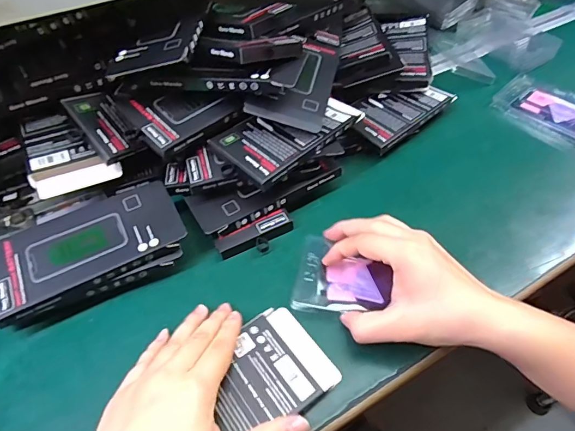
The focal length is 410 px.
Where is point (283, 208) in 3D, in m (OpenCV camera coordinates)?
(-0.004, -0.007, 0.396)

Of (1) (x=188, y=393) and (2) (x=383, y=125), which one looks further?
(2) (x=383, y=125)

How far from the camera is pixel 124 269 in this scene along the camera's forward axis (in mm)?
340

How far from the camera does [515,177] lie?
17.22 inches

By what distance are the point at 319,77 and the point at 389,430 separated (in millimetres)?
789

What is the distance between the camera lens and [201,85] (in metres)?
0.375

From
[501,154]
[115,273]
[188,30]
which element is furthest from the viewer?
[501,154]

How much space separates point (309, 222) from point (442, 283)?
15.0cm

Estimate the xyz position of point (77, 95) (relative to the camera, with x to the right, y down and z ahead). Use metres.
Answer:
(-0.206, -0.118, 0.396)

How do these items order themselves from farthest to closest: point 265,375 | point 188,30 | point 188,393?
point 188,30 → point 265,375 → point 188,393

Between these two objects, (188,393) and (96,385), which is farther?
(96,385)

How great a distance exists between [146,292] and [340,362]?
0.584 feet

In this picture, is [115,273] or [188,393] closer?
[188,393]

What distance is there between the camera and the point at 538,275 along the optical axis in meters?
0.360

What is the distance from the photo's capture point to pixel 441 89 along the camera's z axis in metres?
0.510

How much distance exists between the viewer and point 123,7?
1.446 feet

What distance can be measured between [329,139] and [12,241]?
0.293 meters

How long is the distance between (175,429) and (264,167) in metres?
0.208

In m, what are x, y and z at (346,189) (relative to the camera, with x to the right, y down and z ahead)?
(0.063, -0.028, 0.431)

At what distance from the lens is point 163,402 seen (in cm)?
25.4

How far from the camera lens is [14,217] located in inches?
16.02

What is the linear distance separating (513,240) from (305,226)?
7.77 inches

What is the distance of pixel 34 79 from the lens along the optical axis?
371 mm
